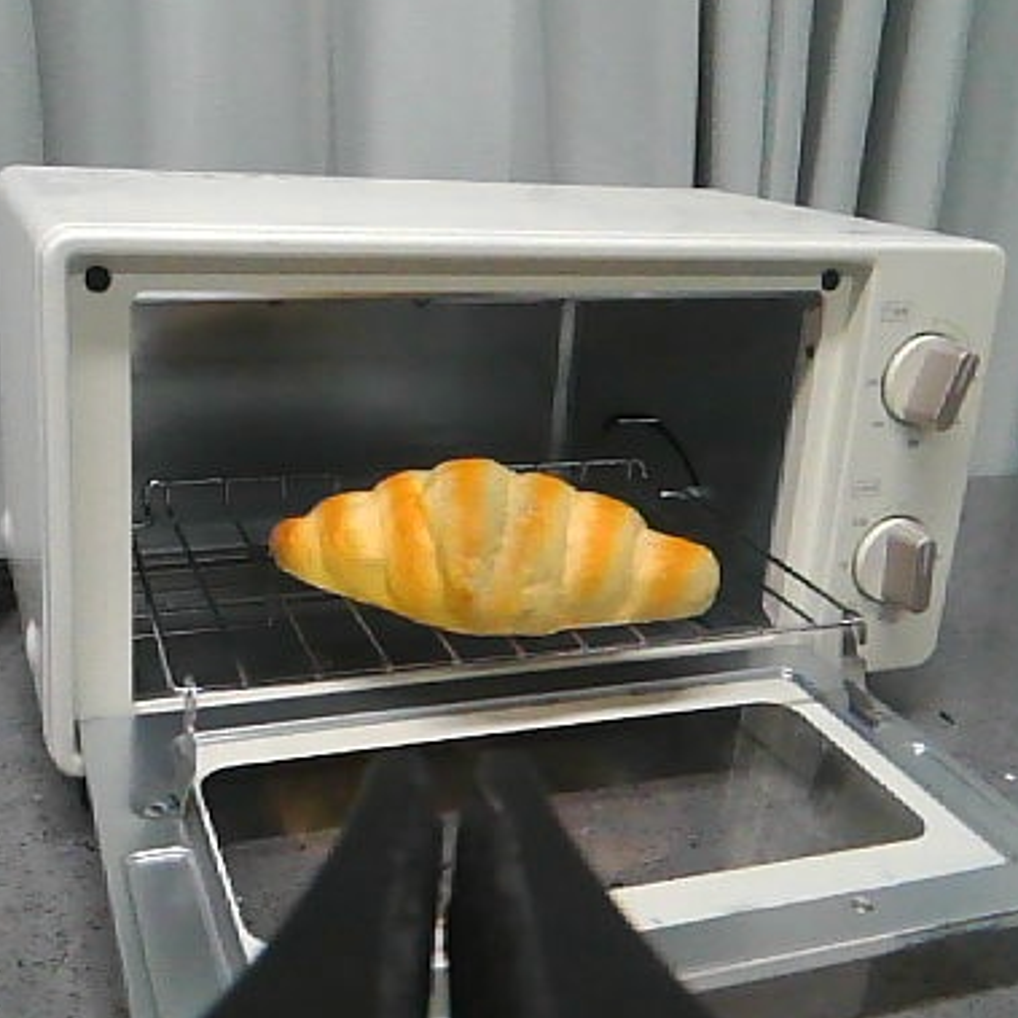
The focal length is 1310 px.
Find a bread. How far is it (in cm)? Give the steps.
Pixel: (471, 546)
Edges: (272, 546), (702, 546)
Apparent span = 702 - 272 = 430 px
Real span ≈ 15.4 cm
Depth = focal length × real span / apparent span = 1310 × 15.4 / 430 = 46.9 cm
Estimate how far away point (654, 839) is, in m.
0.460
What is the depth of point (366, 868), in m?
0.088
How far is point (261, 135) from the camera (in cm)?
72.2
